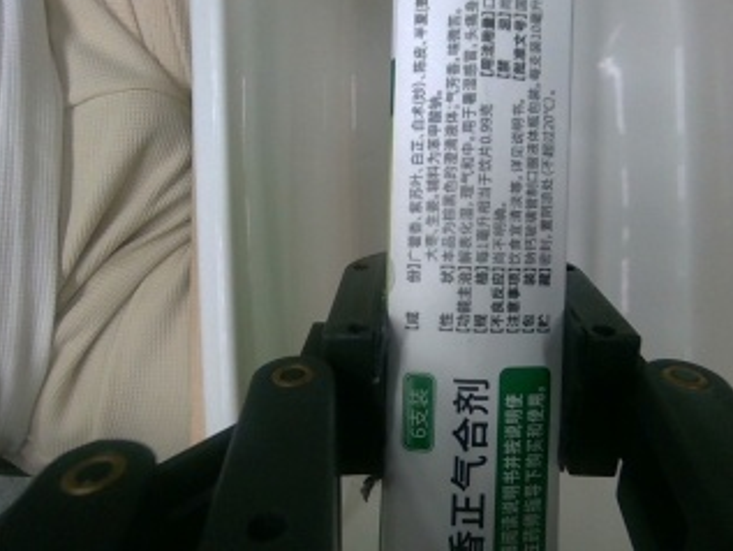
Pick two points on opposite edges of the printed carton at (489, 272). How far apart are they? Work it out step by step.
Actual size ~ 2.9 cm
Endpoints: (386, 270), (564, 275)
Size in the image = sqrt((564 - 386)**2 + (275 - 270)**2) = 178 px
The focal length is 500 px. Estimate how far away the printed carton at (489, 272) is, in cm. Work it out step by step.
Depth = focal length * actual size / size in the image = 500 * 2.9 / 178 = 8.1 cm
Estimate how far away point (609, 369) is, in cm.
7.7
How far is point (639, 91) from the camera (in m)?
0.23
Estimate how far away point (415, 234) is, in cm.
8.0
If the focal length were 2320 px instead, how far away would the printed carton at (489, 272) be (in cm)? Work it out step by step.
Depth = focal length * actual size / size in the image = 2320 * 2.9 / 178 = 37.8 cm
